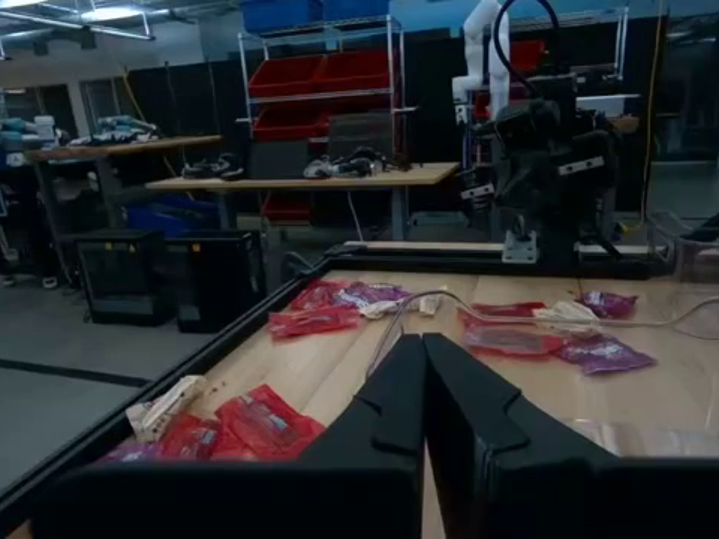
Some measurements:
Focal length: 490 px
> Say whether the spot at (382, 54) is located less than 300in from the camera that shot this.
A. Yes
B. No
A.
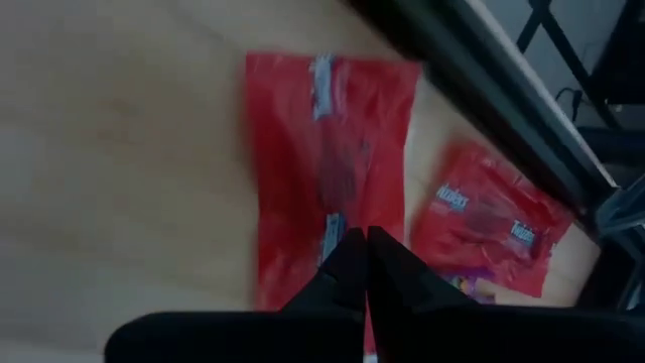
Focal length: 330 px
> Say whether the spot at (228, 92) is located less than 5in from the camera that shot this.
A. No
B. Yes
B.
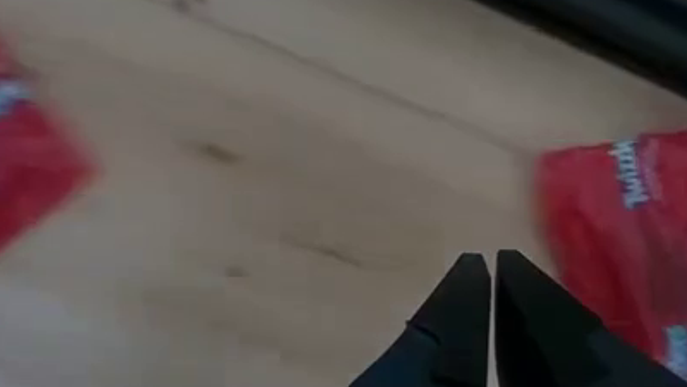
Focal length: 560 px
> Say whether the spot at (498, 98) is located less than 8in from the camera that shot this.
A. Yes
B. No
A.
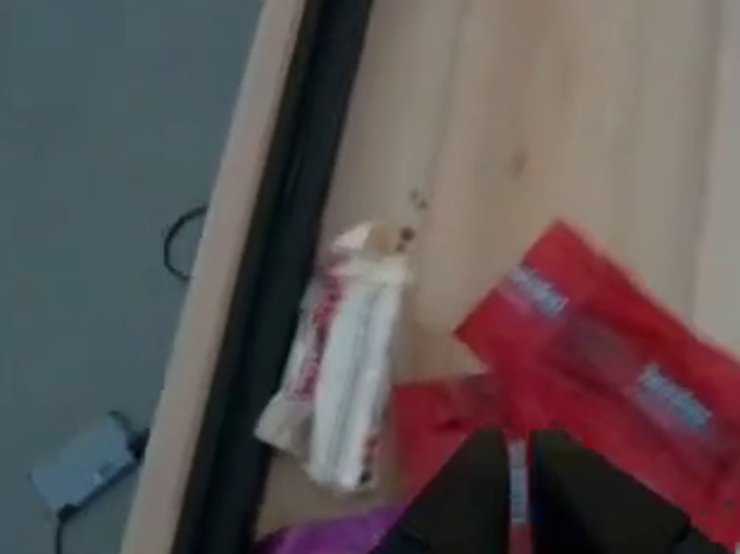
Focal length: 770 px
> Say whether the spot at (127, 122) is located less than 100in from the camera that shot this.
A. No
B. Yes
B.
